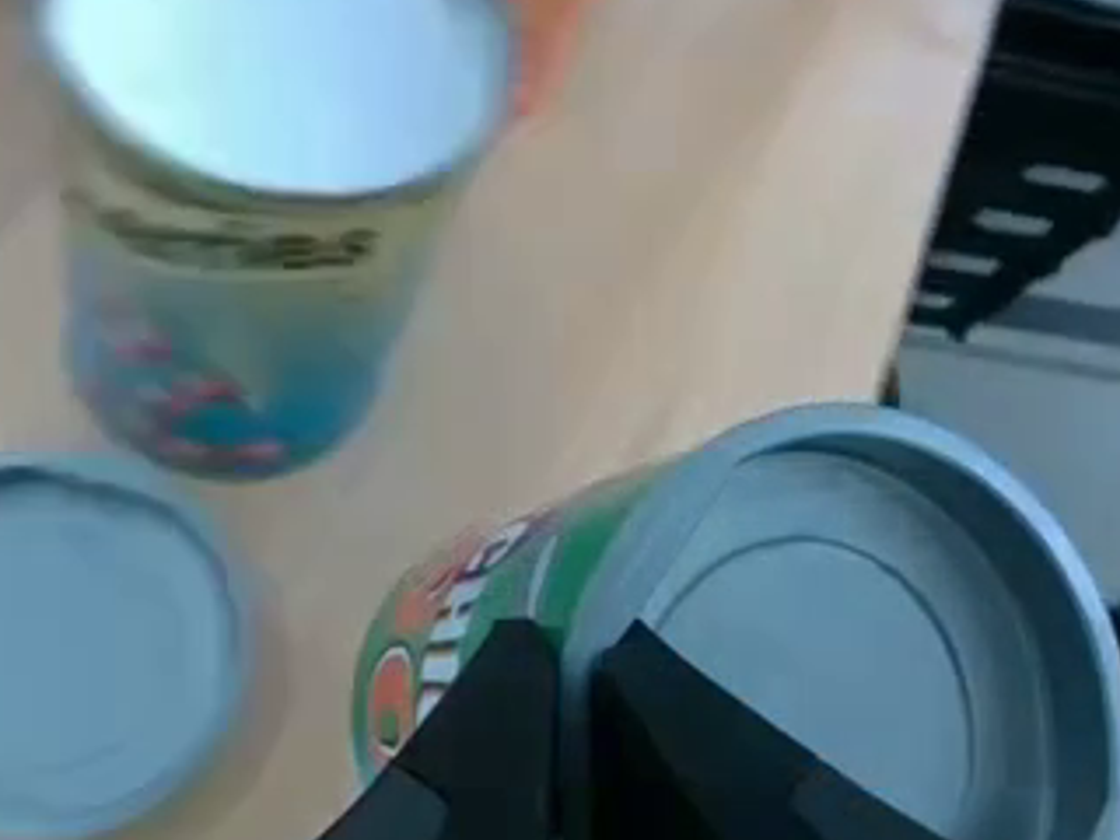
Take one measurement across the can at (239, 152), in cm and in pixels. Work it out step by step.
True span ≈ 5.7 cm
Opposite edges: (73, 169), (494, 127)
Apparent span = √((494 - 73)² + (169 - 127)²) = 423 px
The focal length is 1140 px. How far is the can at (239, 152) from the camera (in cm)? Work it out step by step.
Depth = focal length · true span / apparent span = 1140 · 5.7 / 423 = 15.4 cm
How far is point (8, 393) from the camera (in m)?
0.220
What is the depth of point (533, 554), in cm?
12.0
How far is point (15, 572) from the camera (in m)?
0.179
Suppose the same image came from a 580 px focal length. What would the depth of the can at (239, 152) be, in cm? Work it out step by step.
Depth = focal length · true span / apparent span = 580 · 5.7 / 423 = 7.8 cm
